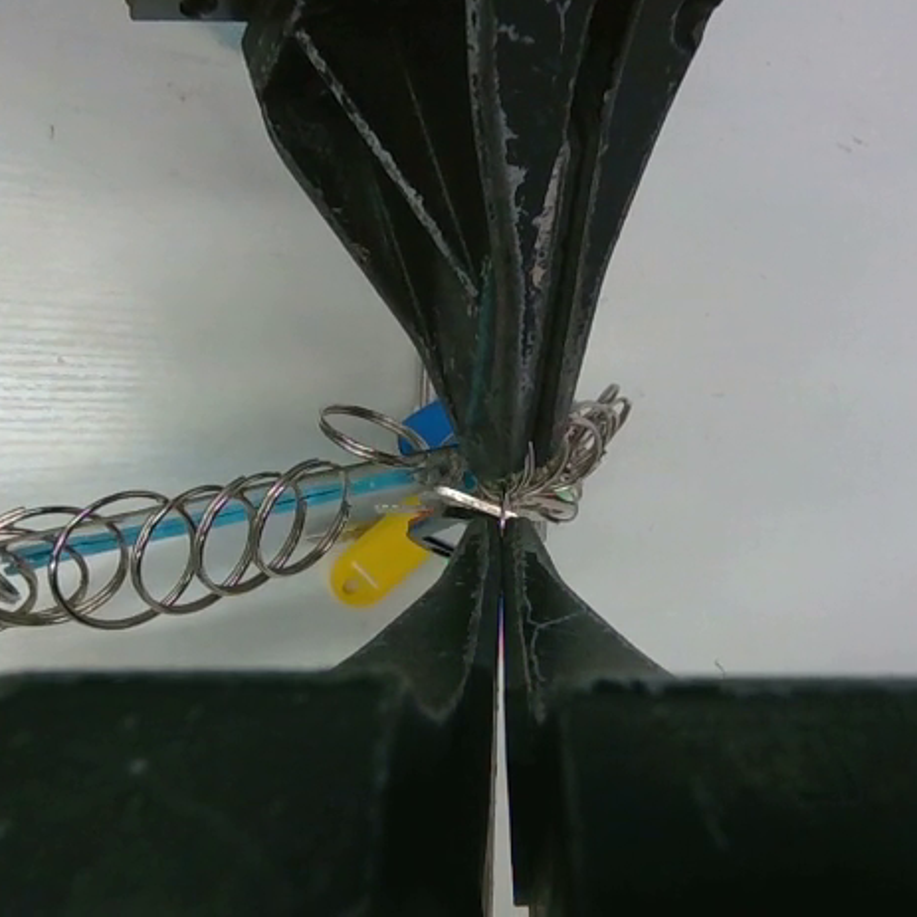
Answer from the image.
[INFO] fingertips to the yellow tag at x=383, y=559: 11.1cm
